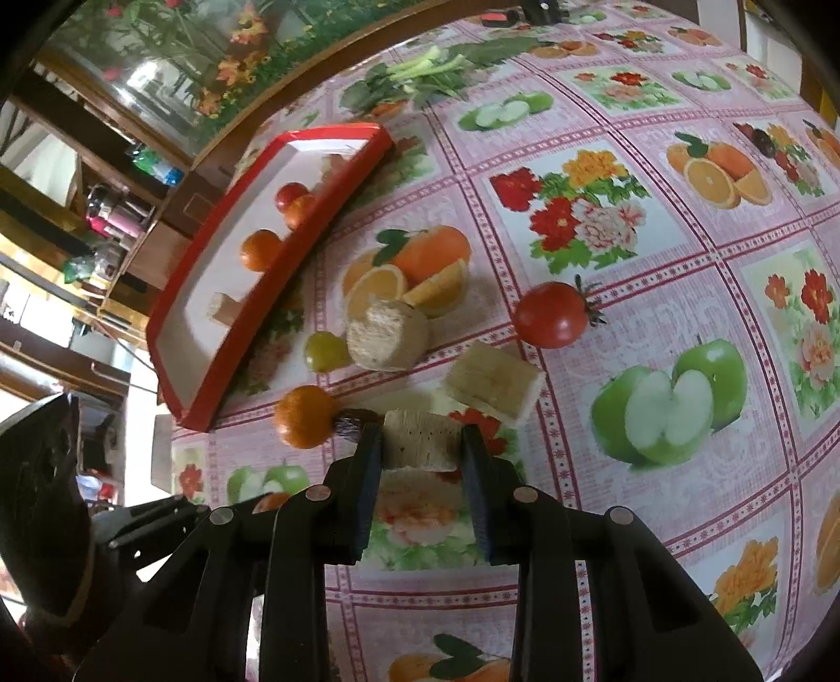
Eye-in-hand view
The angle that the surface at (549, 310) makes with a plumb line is 73 degrees.
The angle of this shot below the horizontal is 58 degrees.
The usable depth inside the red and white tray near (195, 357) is 1.1 inches.
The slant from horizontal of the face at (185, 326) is 5 degrees.
